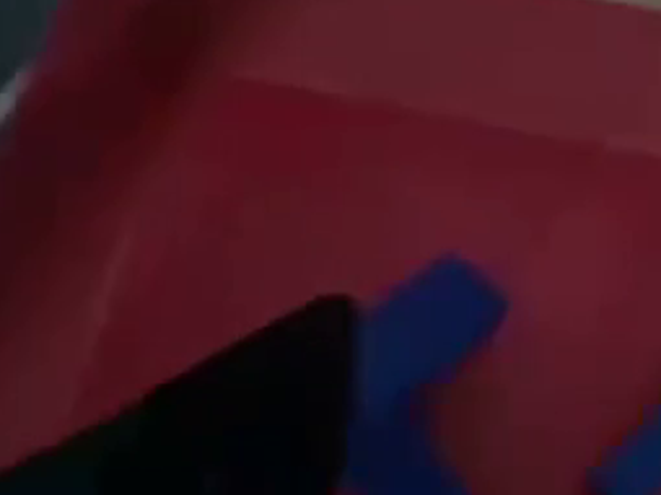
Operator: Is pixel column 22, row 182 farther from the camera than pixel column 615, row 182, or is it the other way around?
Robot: Pixel column 615, row 182
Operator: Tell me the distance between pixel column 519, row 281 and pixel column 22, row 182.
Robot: About 137 millimeters
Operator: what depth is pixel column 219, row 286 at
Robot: About 267 millimeters
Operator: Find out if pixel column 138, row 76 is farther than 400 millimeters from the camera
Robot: No
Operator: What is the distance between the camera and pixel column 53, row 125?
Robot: About 226 millimeters
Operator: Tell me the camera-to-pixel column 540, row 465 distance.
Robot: About 237 millimeters
